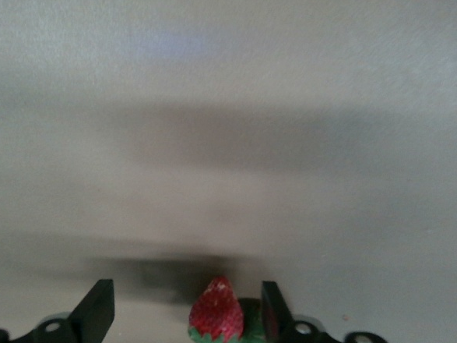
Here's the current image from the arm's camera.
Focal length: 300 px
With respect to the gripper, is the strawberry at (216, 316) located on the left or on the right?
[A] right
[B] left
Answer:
[A] right
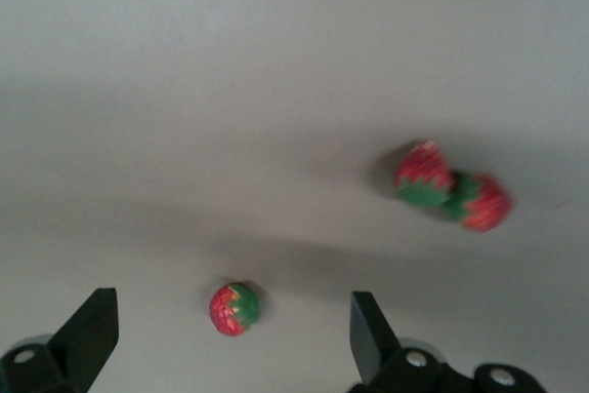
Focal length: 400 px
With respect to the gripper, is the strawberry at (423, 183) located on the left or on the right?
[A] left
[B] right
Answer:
[B] right
